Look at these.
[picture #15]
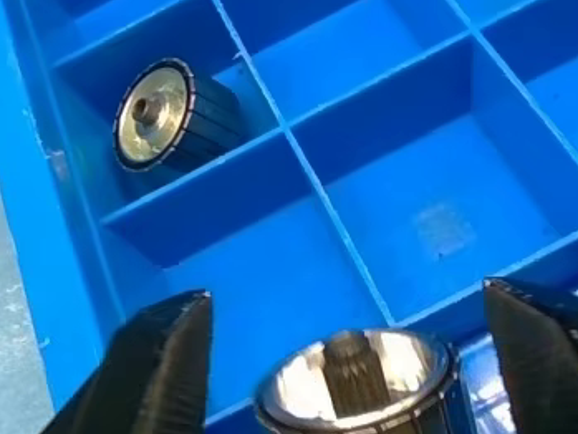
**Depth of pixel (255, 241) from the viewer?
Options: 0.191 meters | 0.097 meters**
0.191 meters

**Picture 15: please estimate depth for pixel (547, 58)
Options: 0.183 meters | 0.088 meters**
0.183 meters

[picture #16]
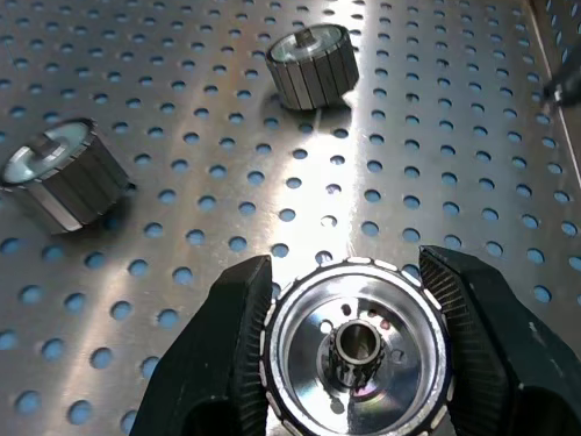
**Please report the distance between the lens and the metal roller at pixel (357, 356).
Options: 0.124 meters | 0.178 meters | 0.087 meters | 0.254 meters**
0.087 meters

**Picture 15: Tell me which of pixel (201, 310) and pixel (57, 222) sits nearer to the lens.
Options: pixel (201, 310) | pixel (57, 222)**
pixel (201, 310)

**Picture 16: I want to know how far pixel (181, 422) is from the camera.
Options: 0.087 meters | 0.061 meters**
0.061 meters

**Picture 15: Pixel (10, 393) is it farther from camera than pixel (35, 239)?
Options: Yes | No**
Yes

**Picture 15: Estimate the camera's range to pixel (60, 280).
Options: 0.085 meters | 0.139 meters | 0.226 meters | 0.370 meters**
0.139 meters

